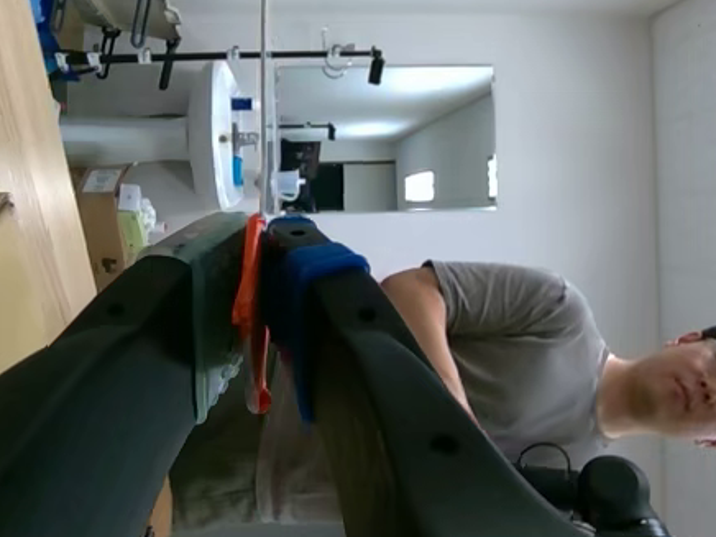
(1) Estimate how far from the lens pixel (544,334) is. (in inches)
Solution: Around 40.3 in
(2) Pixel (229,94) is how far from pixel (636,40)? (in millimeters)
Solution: Around 1604 mm
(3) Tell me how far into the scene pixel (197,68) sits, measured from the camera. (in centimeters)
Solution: Around 230.8 cm
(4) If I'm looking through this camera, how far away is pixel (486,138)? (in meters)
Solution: Around 2.561 m
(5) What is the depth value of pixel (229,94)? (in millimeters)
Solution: Around 2279 mm
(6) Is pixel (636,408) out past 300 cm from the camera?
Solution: No
